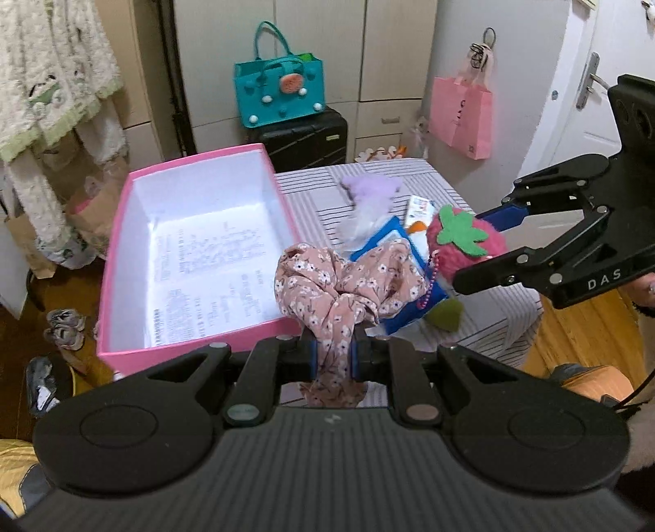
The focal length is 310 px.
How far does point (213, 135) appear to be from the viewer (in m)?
1.07

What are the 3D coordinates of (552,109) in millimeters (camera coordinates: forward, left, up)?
(693, -698, 450)

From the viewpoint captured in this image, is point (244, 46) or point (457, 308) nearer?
point (457, 308)

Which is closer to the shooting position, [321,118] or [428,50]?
[321,118]

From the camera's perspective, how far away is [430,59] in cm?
115.5

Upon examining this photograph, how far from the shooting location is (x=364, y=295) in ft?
0.49

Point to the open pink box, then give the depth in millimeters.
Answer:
[256,198], 471 millimeters

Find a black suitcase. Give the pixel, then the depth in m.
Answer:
(307, 135), 0.991 m

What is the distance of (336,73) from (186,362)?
1.24 meters

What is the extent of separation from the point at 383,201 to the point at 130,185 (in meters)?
0.38

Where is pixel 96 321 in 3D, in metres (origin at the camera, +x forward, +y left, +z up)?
(0.972, 0.970, -0.289)

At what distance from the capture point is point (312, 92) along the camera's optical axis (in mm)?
934

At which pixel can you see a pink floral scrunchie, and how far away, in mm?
[348, 282], 155 mm

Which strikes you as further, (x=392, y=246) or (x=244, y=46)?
(x=244, y=46)

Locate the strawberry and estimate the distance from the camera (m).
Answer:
(463,242), 0.182 m

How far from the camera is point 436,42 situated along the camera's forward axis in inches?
42.27

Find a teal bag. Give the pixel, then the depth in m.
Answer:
[281,94], 0.893 m

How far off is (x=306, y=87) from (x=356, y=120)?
0.42 meters

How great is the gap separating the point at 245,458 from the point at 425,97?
1532 mm

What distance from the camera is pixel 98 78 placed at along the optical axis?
2.169ft

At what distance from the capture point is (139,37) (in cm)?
75.5

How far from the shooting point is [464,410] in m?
0.06
